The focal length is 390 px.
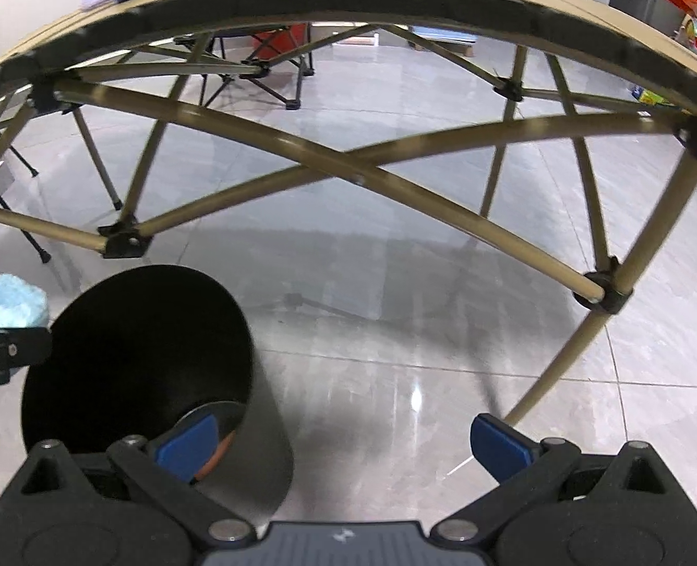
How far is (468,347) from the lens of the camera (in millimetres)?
579

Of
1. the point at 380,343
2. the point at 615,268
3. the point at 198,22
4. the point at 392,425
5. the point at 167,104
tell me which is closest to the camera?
the point at 198,22

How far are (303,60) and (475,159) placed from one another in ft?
2.585

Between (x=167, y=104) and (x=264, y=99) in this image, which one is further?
(x=264, y=99)

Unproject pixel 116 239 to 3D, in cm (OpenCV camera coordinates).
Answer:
(-19.1, -4.1, 27.9)

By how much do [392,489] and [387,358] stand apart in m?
0.195

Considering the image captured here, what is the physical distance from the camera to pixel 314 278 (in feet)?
2.185

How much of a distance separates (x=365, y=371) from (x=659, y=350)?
583 mm

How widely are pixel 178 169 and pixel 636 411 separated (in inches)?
44.46

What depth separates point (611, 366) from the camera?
551mm

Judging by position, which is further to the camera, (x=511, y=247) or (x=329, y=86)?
(x=329, y=86)

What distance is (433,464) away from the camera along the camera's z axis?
0.466 metres

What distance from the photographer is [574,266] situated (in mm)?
694

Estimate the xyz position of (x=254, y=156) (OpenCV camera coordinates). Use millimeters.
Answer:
(-233, -321, 920)

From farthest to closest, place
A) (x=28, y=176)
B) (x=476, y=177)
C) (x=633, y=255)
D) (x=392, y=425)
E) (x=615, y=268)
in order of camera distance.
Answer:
(x=28, y=176), (x=476, y=177), (x=392, y=425), (x=615, y=268), (x=633, y=255)

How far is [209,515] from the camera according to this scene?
56mm

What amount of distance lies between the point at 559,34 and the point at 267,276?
62.0 centimetres

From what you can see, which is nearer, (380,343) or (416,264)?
(380,343)

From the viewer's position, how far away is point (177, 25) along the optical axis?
9.7 cm

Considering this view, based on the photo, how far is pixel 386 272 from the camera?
0.675 m

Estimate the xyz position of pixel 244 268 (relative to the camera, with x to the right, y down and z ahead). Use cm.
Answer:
(-18.6, -2.8, 68.2)

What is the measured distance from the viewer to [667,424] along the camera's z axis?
1.554 feet

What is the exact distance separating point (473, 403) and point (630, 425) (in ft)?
0.960
